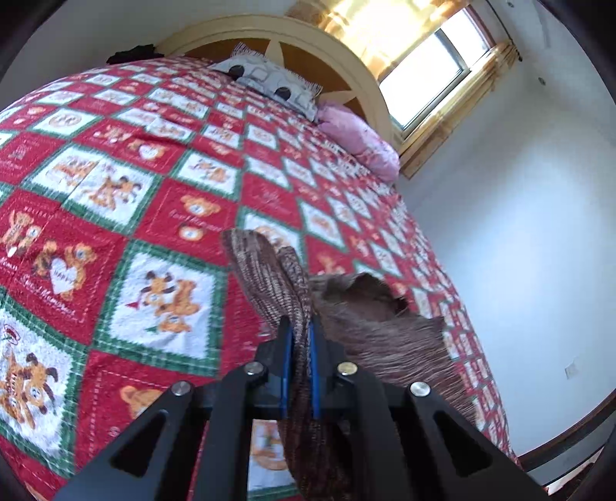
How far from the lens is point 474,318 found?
1361 millimetres

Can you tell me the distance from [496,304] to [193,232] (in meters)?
1.873

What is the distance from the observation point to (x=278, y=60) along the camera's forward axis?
3.318ft

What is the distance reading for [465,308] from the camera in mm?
791

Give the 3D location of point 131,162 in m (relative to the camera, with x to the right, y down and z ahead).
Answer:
(-0.192, -0.113, 0.199)

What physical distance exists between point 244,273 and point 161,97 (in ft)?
1.632

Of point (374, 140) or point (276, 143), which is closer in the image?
point (276, 143)

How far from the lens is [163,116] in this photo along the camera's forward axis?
307 millimetres

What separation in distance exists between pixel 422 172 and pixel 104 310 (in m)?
2.234

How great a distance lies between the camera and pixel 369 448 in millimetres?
40

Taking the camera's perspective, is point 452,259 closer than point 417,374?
No

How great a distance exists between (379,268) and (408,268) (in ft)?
0.600

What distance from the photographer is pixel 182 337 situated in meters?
0.146

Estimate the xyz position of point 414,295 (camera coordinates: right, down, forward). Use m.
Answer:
(0.242, 0.070, 0.455)

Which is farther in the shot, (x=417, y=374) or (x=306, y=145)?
(x=306, y=145)

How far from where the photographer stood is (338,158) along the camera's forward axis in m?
0.846

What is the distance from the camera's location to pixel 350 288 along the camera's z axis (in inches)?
10.33
